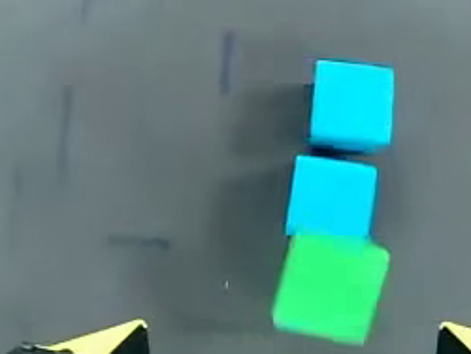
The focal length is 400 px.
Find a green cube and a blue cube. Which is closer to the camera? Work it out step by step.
Green cube: at (334, 277), depth ≈ 11.3 cm
Blue cube: at (334, 193), depth ≈ 14.5 cm
Compare the depths: 11.3 < 14.5
Closer to the camera: green cube
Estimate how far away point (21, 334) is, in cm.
17.3
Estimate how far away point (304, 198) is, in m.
0.14
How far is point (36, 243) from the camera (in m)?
0.17
